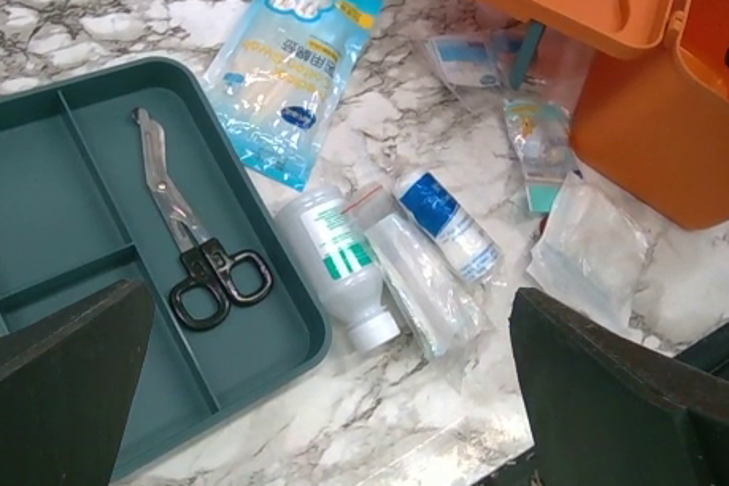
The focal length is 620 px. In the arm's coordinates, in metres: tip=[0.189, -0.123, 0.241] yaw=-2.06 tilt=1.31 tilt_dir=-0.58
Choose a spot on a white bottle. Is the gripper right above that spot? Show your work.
White bottle: at (331, 250)
Where the gripper would land: (212, 410)
Gap right in the image ≈ 0.058 m
Gap up in the image ≈ 0.091 m
Image right, in the arm's axes = (cos(yaw), sin(yaw)) = (cos(-2.06), sin(-2.06)) = (-0.470, -0.883)
Image up, in the arm's axes = (-sin(yaw), cos(yaw)) = (0.883, -0.470)
Move = gap right · image right + gap up · image up = 0.058 · (-0.470, -0.883) + 0.091 · (0.883, -0.470) = (0.053, -0.094) m
New position = tip + move = (0.189, -0.123) + (0.053, -0.094) = (0.242, -0.217) m
Distance to move = √(0.053² + (-0.094)²) = 0.108 m
Lined up (within 0.02 m)? 0.108 ≥ 0.02, so no
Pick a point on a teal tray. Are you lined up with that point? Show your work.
Teal tray: at (37, 177)
Where the gripper would land: (212, 410)
Gap right in the image ≈ -0.110 m
Gap up in the image ≈ 0.130 m
Image right, in the arm's axes = (cos(yaw), sin(yaw)) = (cos(-2.06), sin(-2.06)) = (-0.470, -0.883)
Image up, in the arm's axes = (-sin(yaw), cos(yaw)) = (0.883, -0.470)
Move = gap right · image right + gap up · image up = -0.110 · (-0.470, -0.883) + 0.130 · (0.883, -0.470) = (0.166, 0.036) m
New position = tip + move = (0.189, -0.123) + (0.166, 0.036) = (0.355, -0.087) m
Distance to move = √(0.166² + 0.036²) = 0.170 m
Lined up (within 0.02 m)? 0.170 ≥ 0.02, so no
